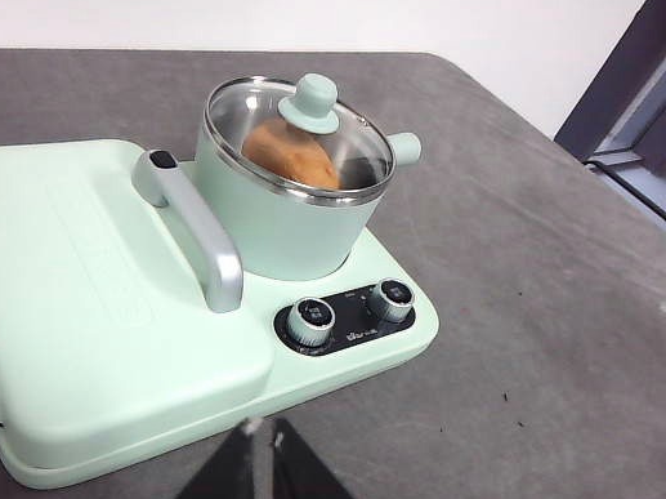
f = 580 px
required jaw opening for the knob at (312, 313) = 3.4 cm
